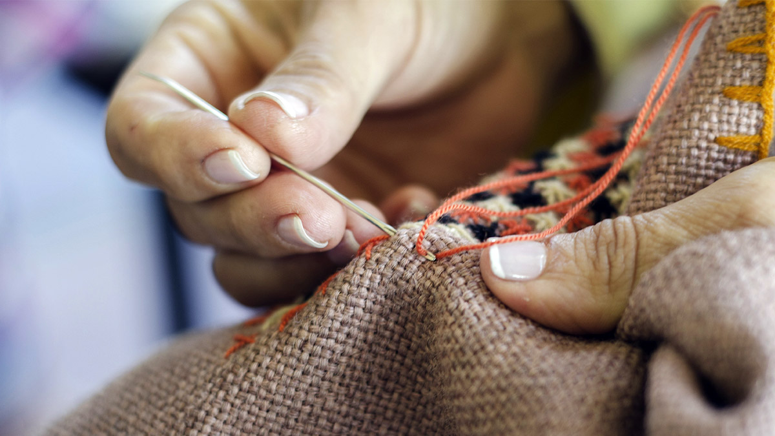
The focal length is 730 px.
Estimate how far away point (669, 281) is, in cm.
7.3
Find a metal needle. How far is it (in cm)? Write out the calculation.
Position in the image: (279, 160)
Opposite edges: (142, 72), (433, 259)
Apparent size = sqrt((433 - 142)^2 + (259 - 72)^2) = 346 px
Physical size: about 5.0 cm
Depth = focal length * physical size / apparent size = 730 * 5.0 / 346 = 10.5 cm
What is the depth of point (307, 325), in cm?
8.6
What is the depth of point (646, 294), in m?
0.074
